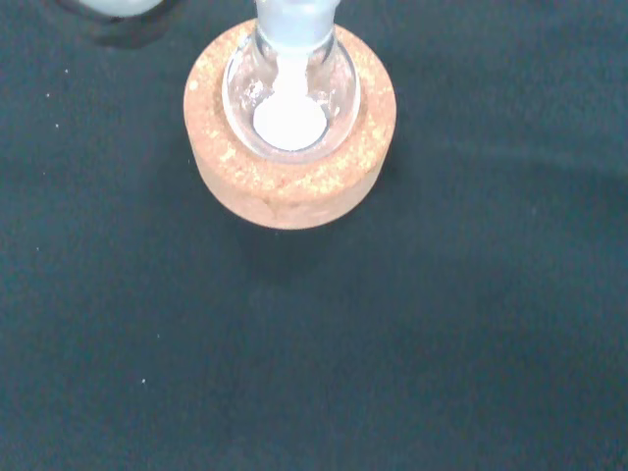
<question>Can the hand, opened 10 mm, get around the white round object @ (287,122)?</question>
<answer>No.</answer>
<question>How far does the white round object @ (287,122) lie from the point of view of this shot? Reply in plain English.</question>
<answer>The camera sees the white round object @ (287,122) at a depth of 215 mm.</answer>
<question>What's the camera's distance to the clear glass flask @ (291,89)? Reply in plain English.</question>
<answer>The estimated depth of the clear glass flask @ (291,89) from the camera is 207 mm.</answer>
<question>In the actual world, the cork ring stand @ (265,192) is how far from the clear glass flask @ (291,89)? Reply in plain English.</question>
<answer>A straight line from the cork ring stand @ (265,192) to the clear glass flask @ (291,89) would be 37 mm long.</answer>
